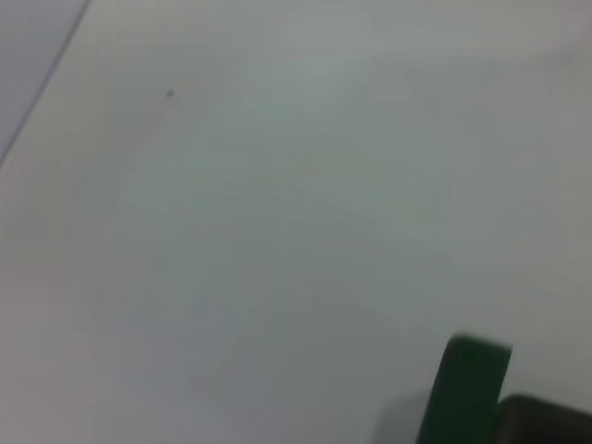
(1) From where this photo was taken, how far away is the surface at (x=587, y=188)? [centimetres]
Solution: 29.2 centimetres.
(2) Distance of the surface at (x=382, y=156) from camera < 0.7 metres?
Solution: Yep.
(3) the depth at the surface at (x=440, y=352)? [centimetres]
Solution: Around 28.1 centimetres.
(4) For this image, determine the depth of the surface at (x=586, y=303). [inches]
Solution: It's 10.8 inches away.
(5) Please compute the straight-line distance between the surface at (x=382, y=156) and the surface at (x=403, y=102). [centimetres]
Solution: Approximately 2.6 centimetres.
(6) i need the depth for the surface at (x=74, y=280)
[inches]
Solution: It's 13.1 inches away.
